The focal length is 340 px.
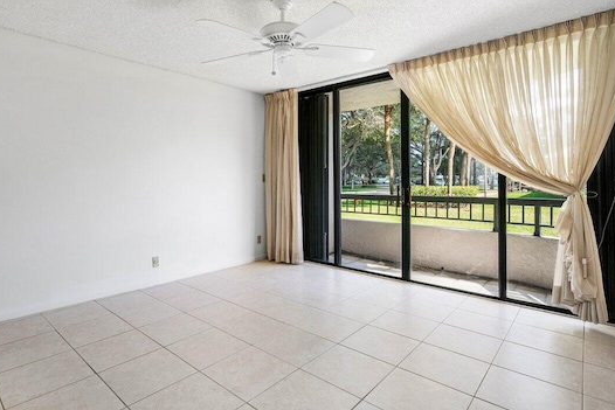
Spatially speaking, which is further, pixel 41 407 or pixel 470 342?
pixel 470 342

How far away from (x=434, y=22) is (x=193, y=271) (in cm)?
364

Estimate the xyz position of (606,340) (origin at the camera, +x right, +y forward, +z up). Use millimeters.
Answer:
(2146, 2645, -975)

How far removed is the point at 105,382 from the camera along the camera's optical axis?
76.1 inches

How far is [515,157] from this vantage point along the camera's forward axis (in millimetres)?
3081

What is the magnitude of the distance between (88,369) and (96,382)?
18cm

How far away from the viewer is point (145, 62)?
11.3ft

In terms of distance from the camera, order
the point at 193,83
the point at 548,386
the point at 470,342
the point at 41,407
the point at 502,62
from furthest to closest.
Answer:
the point at 193,83, the point at 502,62, the point at 470,342, the point at 548,386, the point at 41,407

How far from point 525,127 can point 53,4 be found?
3871 millimetres

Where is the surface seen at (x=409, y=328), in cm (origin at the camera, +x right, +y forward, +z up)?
(79, 276, -97)

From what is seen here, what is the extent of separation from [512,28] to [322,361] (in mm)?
3039

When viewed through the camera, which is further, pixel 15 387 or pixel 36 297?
pixel 36 297

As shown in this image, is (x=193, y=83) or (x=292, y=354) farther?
(x=193, y=83)

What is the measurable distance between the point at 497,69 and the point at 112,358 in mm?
3837

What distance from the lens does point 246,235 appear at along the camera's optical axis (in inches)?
190

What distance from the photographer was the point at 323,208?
15.5ft

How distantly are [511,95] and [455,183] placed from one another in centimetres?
120

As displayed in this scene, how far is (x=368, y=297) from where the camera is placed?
3.46 meters

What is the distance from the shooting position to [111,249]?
335 cm

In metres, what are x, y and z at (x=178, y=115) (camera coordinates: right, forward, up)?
(-1.55, 3.87, 1.08)

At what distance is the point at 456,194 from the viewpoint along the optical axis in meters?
4.09

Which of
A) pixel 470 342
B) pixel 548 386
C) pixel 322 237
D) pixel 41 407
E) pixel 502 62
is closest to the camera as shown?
pixel 41 407

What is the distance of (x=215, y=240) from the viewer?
14.4 feet
